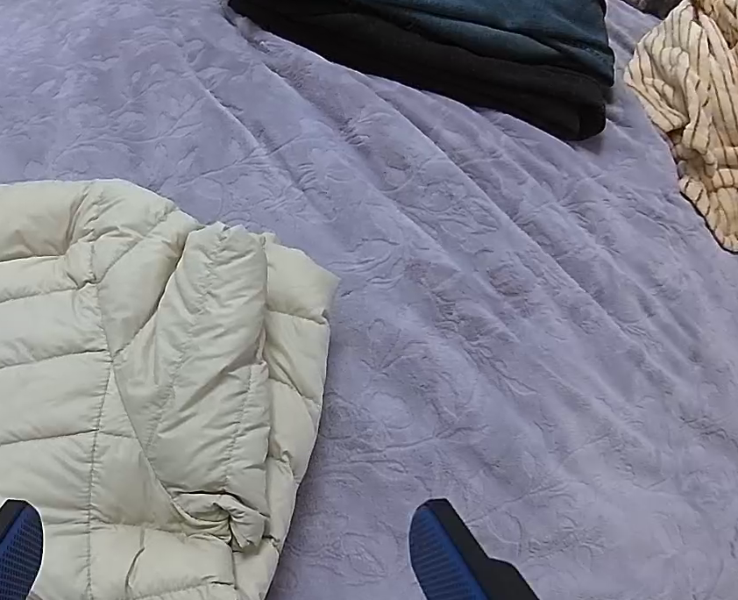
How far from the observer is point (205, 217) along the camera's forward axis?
16.37 inches

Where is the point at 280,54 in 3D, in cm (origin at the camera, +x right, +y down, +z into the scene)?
(-8.0, -26.2, 52.8)

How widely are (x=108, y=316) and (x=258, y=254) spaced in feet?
0.284

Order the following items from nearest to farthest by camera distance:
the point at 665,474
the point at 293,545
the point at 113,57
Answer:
the point at 293,545 < the point at 665,474 < the point at 113,57

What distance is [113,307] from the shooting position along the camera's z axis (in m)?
0.263

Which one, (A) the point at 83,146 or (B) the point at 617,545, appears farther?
(A) the point at 83,146

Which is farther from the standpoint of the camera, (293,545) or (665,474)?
(665,474)

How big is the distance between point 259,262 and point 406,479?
176 millimetres

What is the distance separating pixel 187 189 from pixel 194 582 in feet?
1.044

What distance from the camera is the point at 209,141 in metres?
0.454

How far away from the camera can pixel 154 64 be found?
1.616 ft

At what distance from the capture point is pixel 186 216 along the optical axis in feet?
1.013

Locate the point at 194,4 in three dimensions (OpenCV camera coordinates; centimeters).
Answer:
(-18.6, -36.6, 56.2)

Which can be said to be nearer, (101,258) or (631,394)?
(101,258)

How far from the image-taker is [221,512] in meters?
0.240

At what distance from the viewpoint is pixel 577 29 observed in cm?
56.3

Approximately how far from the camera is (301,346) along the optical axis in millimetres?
331

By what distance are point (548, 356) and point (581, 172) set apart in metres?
0.234

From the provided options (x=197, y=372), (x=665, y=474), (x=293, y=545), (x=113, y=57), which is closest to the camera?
(x=197, y=372)

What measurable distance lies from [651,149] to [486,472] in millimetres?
465

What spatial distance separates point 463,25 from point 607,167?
0.218 metres

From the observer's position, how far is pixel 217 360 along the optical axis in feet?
0.822

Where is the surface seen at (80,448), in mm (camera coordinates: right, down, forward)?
(-137, 71, 225)
